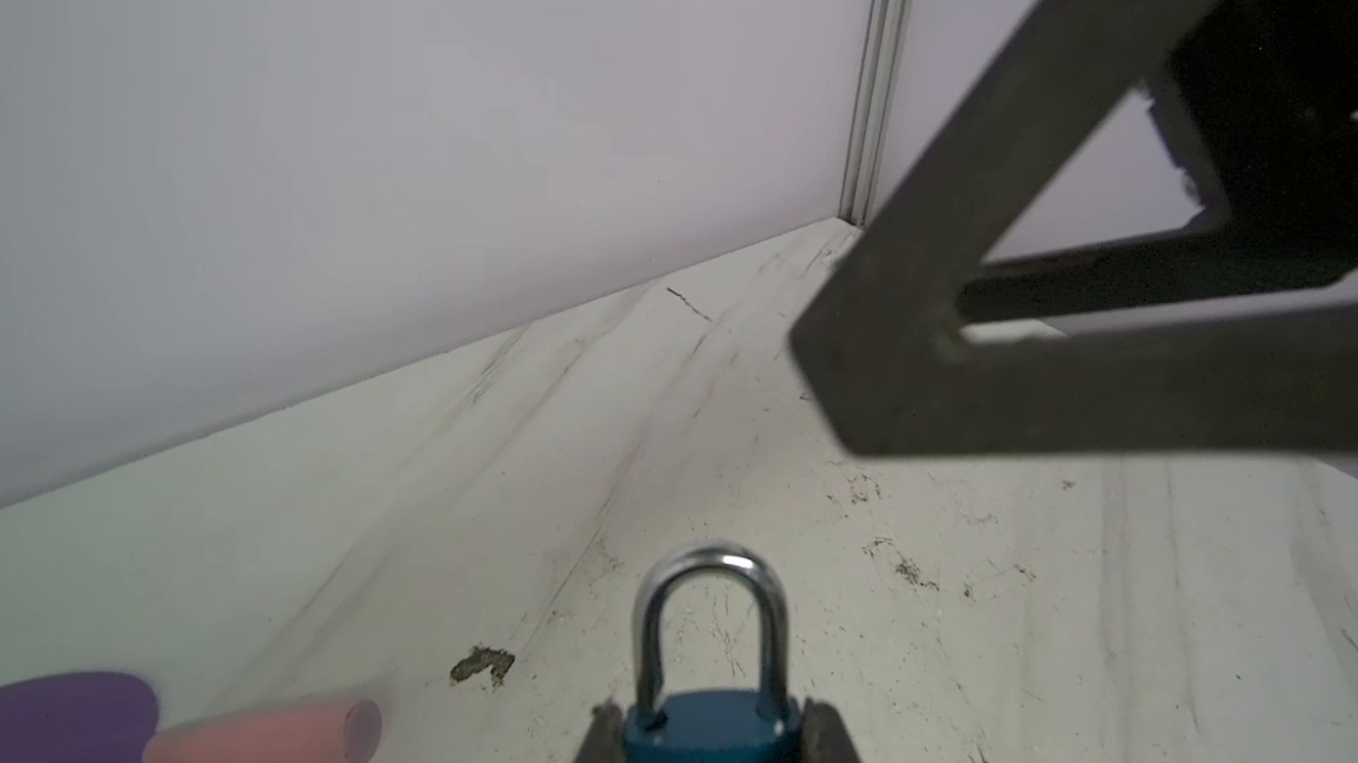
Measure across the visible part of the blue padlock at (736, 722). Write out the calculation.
Real size ≈ 2.3 cm
Endpoints: (625, 722), (801, 722)
Size in pixels = 801 - 625 = 176 px
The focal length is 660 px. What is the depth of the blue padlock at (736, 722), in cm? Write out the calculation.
Distance from the camera = focal length * real size / size in pixels = 660 * 2.3 / 176 = 8.6 cm
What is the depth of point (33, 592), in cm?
36.7
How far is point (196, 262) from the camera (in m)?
0.443
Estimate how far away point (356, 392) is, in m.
0.513
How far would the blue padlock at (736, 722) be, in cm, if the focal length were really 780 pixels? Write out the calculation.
Distance from the camera = focal length * real size / size in pixels = 780 * 2.3 / 176 = 10.2 cm
